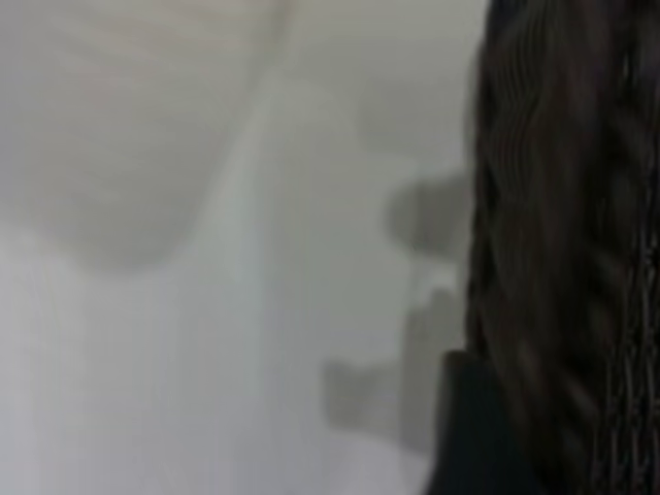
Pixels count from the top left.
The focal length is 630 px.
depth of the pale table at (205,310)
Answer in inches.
Roughly 11.4 inches
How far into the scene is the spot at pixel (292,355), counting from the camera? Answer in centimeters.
Roughly 27.5 centimeters
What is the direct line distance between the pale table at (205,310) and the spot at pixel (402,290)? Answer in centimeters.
Roughly 9.2 centimeters
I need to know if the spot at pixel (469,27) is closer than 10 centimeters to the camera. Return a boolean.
False
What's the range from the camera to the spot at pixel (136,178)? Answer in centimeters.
Roughly 28.9 centimeters
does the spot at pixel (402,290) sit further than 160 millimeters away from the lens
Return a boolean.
True
